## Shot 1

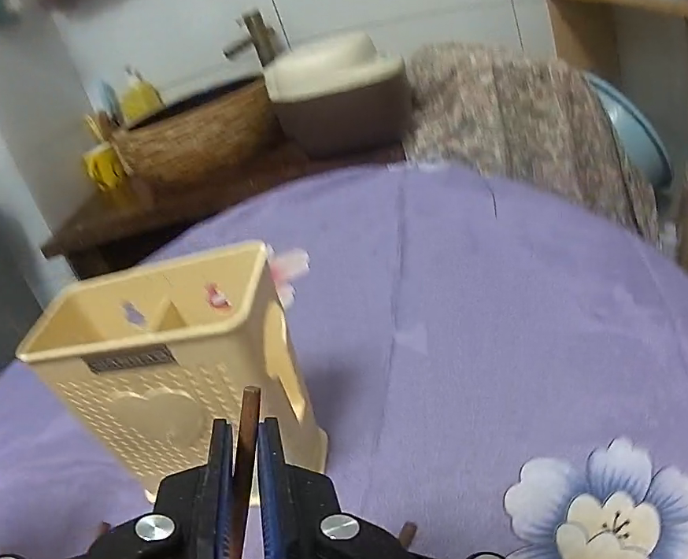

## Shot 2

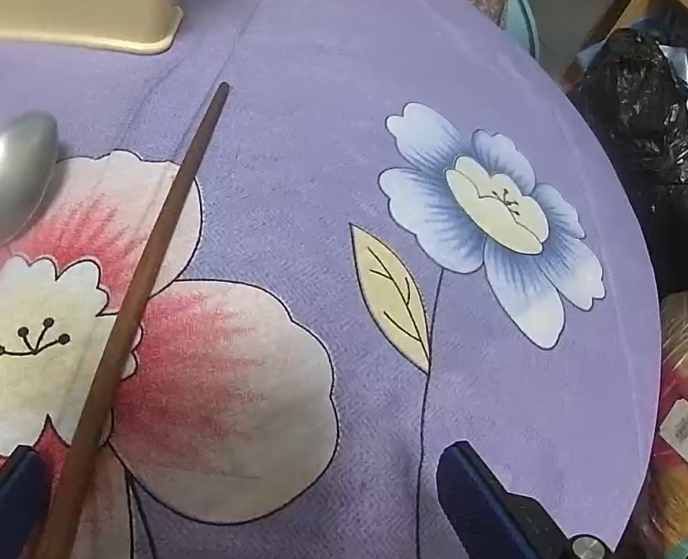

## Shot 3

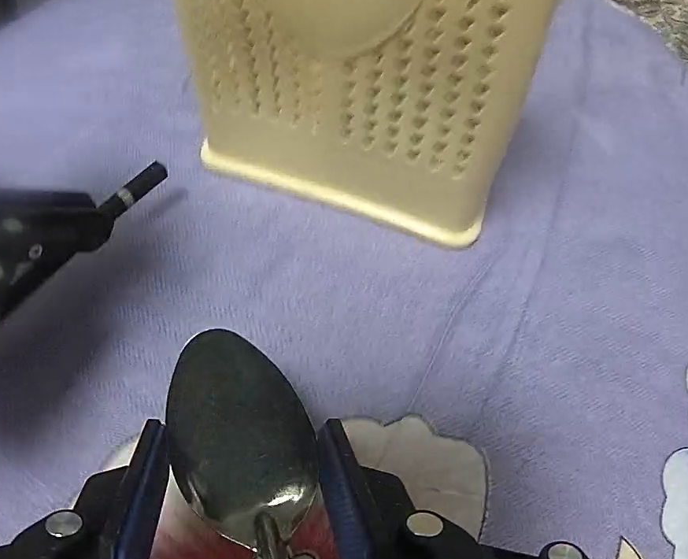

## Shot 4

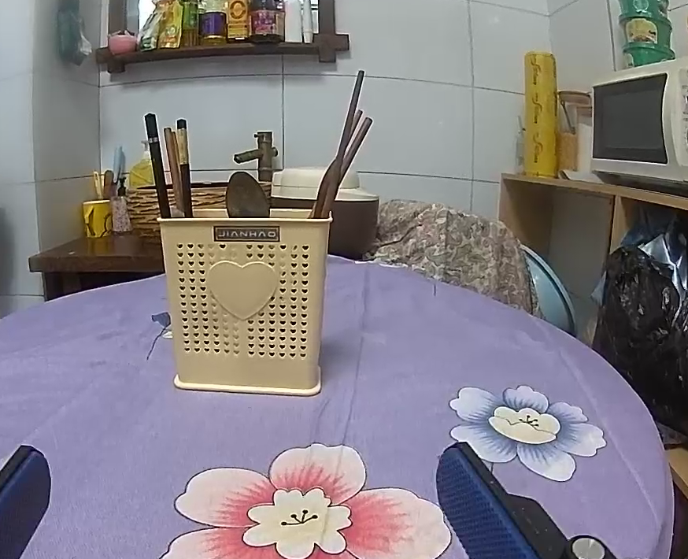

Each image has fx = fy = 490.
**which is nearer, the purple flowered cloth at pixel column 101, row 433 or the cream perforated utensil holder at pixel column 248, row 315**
purple flowered cloth

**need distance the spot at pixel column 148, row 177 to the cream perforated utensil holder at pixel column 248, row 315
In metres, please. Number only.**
1.116

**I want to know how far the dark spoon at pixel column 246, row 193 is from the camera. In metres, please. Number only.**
0.406

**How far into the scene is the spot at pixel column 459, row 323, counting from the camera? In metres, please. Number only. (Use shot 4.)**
0.615

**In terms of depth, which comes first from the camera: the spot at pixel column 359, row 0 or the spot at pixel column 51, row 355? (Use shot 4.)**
spot at pixel column 51, row 355

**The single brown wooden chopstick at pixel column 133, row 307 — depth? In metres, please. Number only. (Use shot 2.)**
0.133

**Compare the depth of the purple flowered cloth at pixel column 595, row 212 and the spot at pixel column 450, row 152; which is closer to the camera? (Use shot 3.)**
spot at pixel column 450, row 152

